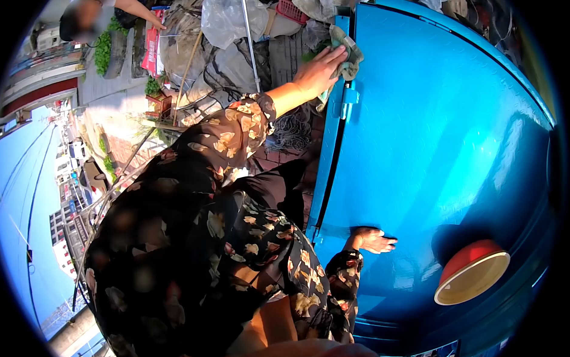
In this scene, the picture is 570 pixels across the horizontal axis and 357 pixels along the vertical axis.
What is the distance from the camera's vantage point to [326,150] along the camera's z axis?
20.16 inches

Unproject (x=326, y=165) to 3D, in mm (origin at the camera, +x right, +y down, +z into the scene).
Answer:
(121, -38, 535)

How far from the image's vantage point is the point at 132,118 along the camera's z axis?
1415 mm

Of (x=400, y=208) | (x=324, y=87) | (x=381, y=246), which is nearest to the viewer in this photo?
(x=324, y=87)

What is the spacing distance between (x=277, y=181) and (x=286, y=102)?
39.1 centimetres

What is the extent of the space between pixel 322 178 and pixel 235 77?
2.526 feet

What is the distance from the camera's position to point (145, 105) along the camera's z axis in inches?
55.44

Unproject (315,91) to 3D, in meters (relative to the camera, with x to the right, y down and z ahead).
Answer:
(0.069, -0.190, 0.376)

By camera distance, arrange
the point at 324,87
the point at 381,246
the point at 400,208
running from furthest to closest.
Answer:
the point at 381,246 → the point at 400,208 → the point at 324,87

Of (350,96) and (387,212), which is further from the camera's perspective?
(387,212)

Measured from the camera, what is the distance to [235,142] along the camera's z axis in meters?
0.326

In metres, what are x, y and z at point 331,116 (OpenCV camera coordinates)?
(0.121, -0.161, 0.457)

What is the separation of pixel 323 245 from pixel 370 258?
0.206 m

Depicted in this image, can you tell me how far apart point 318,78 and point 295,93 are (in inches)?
2.35

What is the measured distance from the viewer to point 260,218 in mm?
302

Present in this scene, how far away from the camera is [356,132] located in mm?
435

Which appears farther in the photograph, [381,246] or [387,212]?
[381,246]

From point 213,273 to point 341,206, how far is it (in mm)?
505

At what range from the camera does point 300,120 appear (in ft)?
3.595

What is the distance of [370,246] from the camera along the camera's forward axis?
0.576 metres

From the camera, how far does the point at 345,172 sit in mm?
502

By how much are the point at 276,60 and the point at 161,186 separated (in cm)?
97.9
